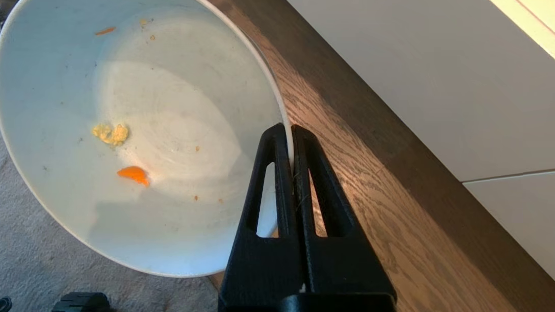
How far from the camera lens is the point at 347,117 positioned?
725mm

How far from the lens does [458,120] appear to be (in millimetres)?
484

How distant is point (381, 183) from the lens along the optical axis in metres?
0.70

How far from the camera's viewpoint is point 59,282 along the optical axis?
63.6 centimetres

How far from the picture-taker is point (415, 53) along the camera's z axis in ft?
1.50

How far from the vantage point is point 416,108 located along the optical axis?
548mm

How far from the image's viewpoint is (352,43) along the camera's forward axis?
566 millimetres

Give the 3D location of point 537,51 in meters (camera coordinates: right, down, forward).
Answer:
(0.245, -0.099, 0.317)

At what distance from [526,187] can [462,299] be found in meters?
0.32

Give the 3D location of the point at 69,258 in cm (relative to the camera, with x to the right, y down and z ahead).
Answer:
(-41.7, 20.5, 64.6)

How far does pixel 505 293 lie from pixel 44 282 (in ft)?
3.01

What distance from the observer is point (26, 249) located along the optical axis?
0.65m

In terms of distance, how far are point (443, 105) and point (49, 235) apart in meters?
0.76

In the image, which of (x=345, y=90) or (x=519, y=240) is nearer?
(x=519, y=240)

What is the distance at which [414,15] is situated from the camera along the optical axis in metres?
0.41

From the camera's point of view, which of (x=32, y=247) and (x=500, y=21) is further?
(x=32, y=247)

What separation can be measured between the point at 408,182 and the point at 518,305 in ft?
1.03

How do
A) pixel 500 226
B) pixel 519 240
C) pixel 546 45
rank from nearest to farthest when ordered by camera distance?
pixel 546 45 → pixel 519 240 → pixel 500 226

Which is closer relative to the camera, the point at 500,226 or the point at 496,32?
the point at 496,32

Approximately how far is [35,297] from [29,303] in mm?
14

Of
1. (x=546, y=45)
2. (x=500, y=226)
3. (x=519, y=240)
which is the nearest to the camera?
(x=546, y=45)

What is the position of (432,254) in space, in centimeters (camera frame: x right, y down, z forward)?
(31.4, 20.0, 68.7)

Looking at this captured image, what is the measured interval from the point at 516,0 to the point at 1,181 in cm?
90.5
